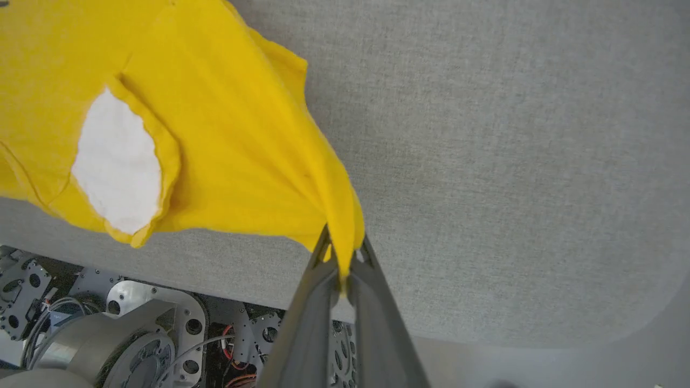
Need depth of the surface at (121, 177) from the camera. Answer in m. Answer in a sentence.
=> The surface at (121, 177) appears at a camera distance of 0.171 metres.
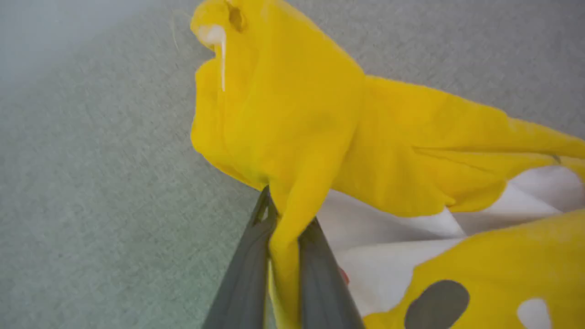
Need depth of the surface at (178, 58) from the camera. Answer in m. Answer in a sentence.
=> The surface at (178, 58) appears at a camera distance of 0.114 metres.
